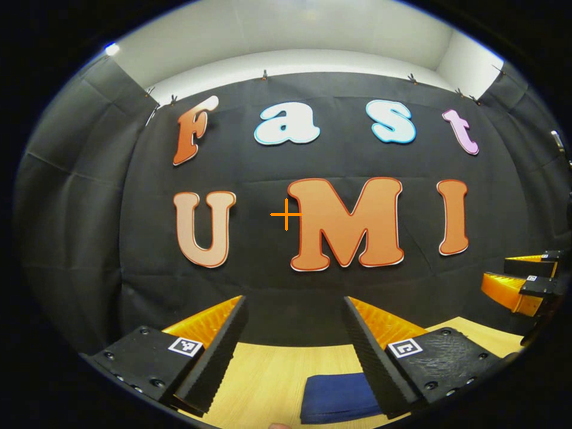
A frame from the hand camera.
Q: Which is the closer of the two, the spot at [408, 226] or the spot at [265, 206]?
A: The spot at [408, 226].
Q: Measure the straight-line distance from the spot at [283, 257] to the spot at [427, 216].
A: Around 44.1 cm.
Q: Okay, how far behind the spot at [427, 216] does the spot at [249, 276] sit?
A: Around 12.9 cm.
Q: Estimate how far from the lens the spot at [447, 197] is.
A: Around 40.3 cm.
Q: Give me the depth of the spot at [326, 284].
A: Around 51.6 cm.
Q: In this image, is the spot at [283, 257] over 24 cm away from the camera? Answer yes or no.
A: Yes.
